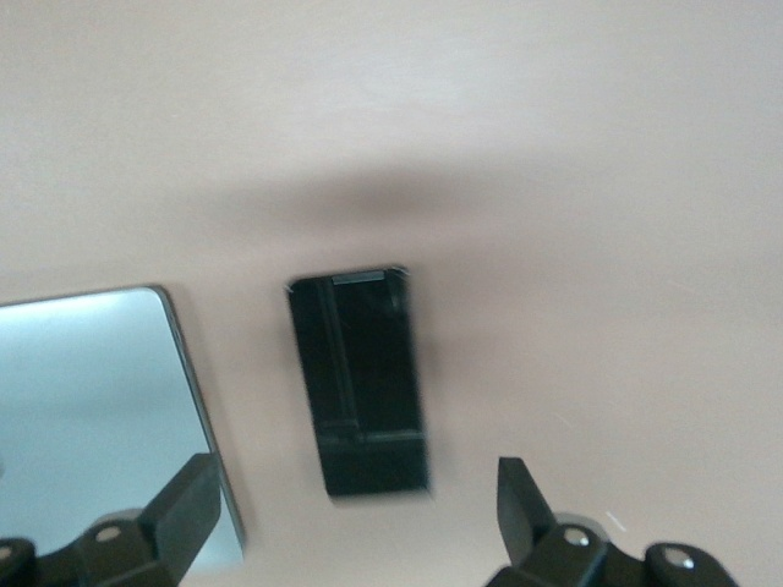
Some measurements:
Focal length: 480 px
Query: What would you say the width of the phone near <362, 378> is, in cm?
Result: I'd estimate 6.9 cm.
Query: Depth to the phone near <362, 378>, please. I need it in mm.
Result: It's roughly 298 mm from the lens.
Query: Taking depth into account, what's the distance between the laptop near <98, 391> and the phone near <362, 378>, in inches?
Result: Just about 6.6 in.
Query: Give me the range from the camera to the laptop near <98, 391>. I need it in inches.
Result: The laptop near <98, 391> sits about 11.7 in away.
